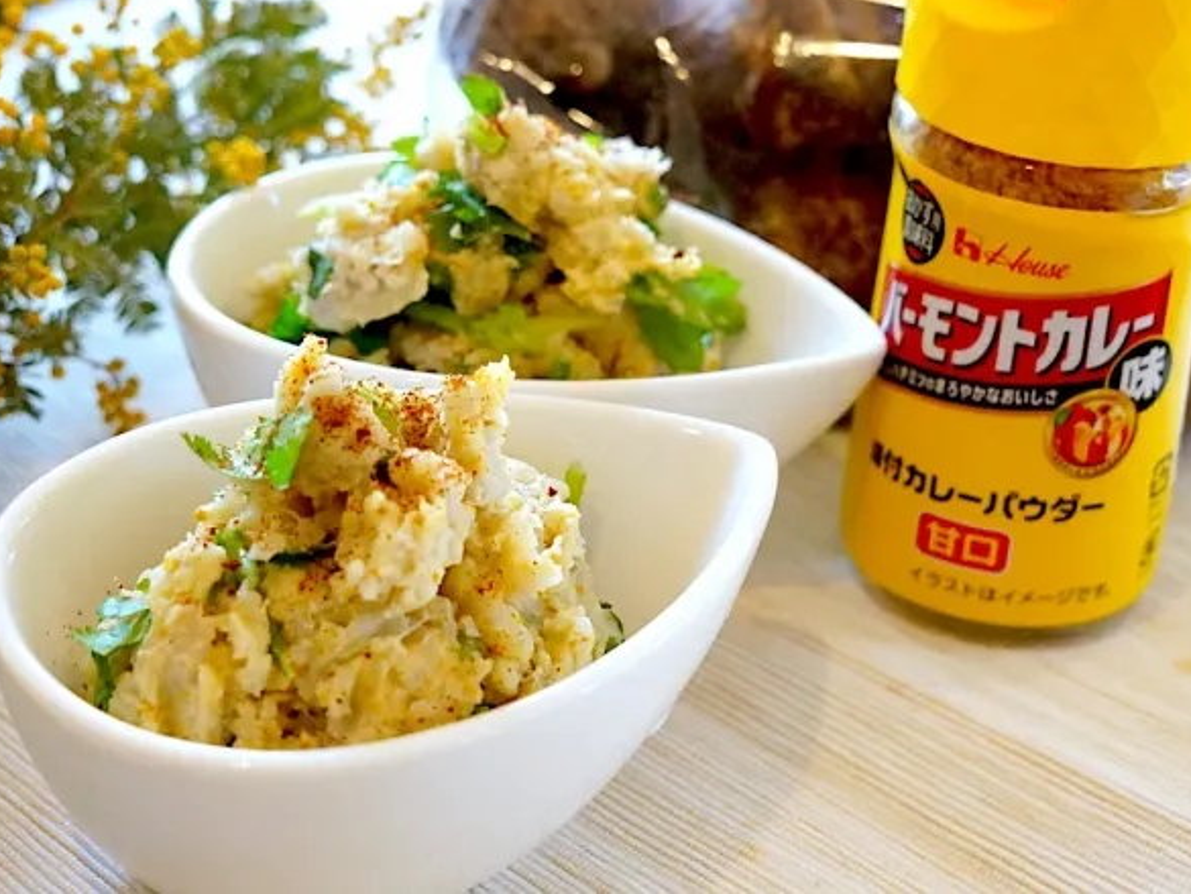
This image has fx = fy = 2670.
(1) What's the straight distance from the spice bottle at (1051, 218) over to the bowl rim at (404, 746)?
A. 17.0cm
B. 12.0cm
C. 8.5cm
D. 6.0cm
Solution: B.
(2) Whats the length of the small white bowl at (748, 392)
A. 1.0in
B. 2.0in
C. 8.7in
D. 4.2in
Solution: D.
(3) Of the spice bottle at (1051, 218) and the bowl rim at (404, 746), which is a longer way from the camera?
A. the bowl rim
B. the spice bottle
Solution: B.
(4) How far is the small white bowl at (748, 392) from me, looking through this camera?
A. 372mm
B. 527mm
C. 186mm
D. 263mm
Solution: A.
